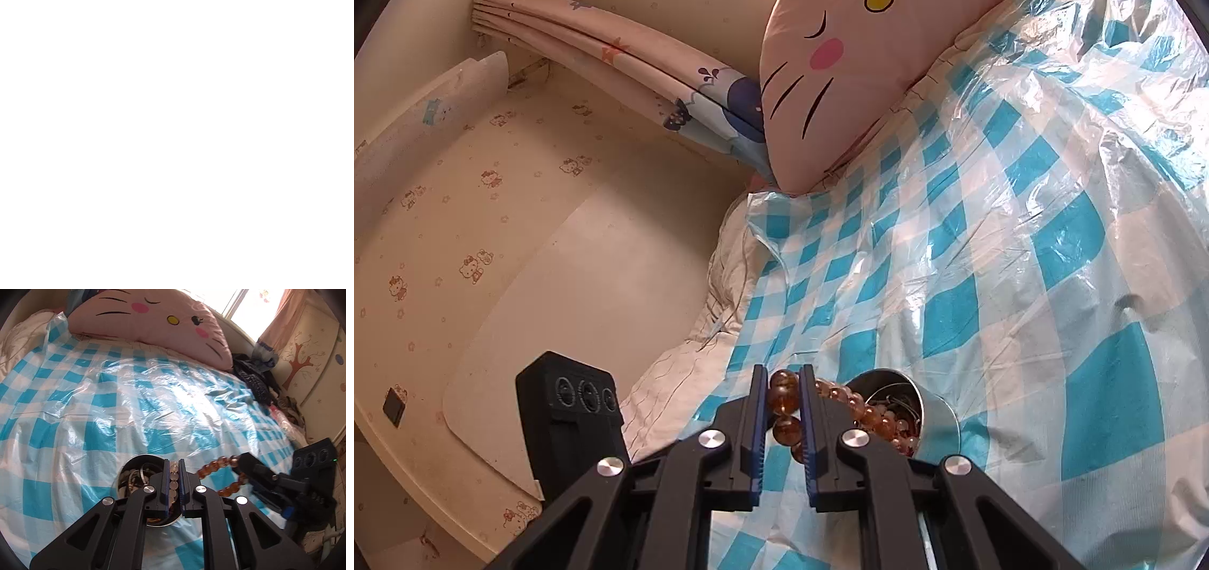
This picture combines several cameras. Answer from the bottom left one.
the point at (205, 366)-the round metal tin located at (130, 468) closer to camera = round metal tin located at (130, 468)
the point at (156, 361) depth (cm) = 53.4
the point at (275, 485) vs the point at (153, 370) farther = point at (153, 370)
